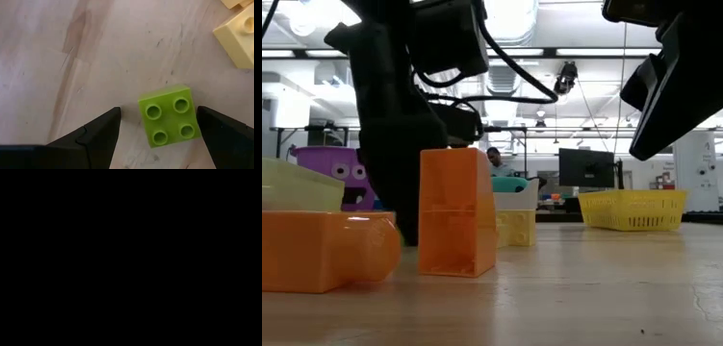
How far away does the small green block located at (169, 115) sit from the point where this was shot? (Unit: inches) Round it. 3
